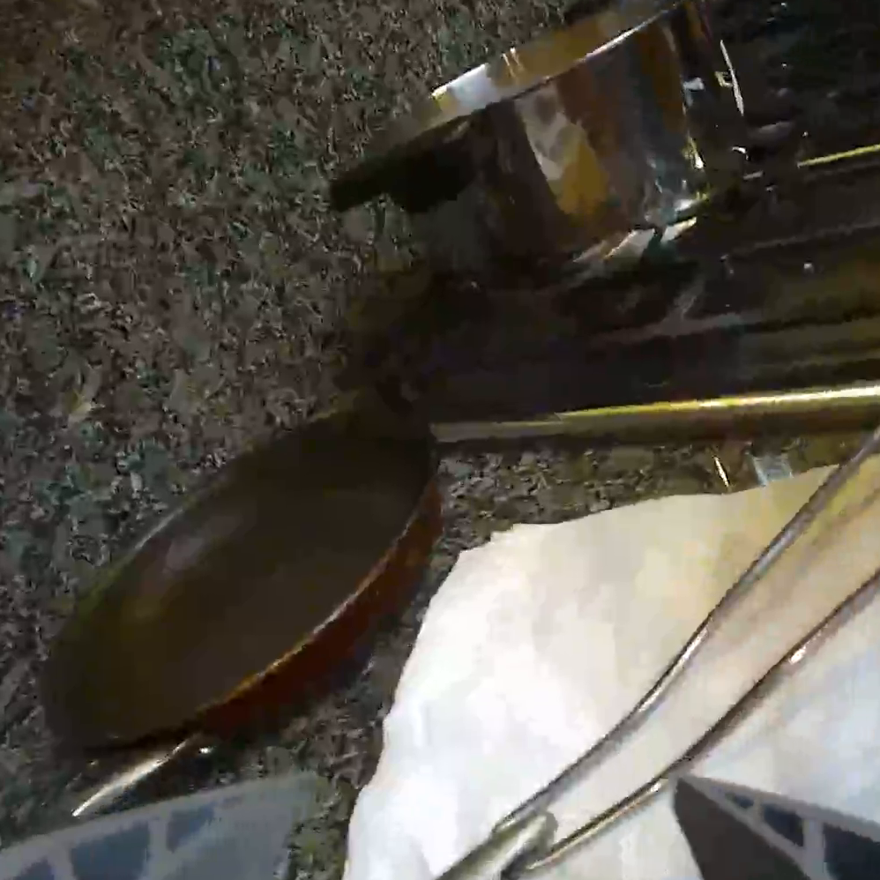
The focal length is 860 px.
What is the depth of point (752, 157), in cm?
48.6
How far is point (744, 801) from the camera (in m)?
0.10
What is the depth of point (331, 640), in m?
0.31
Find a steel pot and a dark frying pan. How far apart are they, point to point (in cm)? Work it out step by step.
Steel pot: pixel (583, 136), depth ≈ 38.7 cm
Dark frying pan: pixel (253, 591), depth ≈ 40.6 cm
Gap in the image plane ≈ 26.3 cm
Depth gap = 40.6 − 38.7 = 1.9 cm
Straight-line distance = √(gap in the image plane² + depth gap²) = √(26.3² + 1.9²) = 26.4 cm
